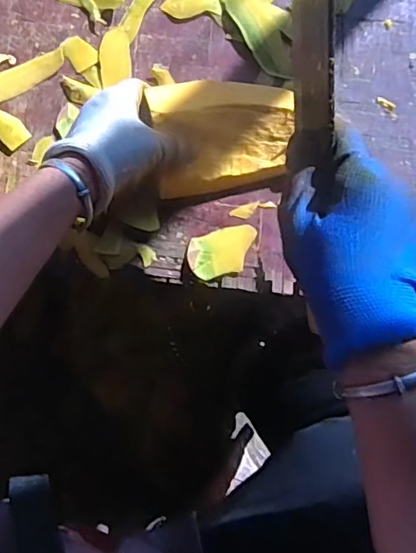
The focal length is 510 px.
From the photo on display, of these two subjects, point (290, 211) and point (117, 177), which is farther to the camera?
point (117, 177)

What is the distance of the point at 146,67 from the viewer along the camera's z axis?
47.6 centimetres

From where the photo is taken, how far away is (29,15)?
46.2 cm

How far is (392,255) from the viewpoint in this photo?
0.299 meters

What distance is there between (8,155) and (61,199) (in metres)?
0.159

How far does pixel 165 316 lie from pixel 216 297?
0.085 meters

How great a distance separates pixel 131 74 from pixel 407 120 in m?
0.270

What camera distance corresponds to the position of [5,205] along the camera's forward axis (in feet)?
1.053

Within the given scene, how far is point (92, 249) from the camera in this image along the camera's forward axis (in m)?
0.449

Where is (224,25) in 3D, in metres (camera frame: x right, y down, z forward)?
(0.018, -0.253, 0.485)

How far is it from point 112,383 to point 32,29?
53.4 cm

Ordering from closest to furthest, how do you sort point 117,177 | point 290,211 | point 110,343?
point 290,211
point 117,177
point 110,343

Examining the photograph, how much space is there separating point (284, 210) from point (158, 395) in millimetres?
559

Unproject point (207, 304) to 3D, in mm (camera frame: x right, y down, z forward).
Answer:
(-4, 38, 812)

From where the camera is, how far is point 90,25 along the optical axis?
0.468m

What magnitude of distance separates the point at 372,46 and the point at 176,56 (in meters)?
0.199

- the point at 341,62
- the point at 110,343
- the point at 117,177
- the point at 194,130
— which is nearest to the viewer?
the point at 117,177

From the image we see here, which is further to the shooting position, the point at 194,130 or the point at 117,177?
the point at 194,130

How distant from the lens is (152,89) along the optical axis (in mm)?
416

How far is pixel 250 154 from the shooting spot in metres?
0.457

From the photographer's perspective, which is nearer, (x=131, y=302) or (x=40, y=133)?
(x=40, y=133)

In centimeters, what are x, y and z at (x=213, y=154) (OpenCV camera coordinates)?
(0.5, -11.0, 44.7)

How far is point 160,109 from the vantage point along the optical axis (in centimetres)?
40.8
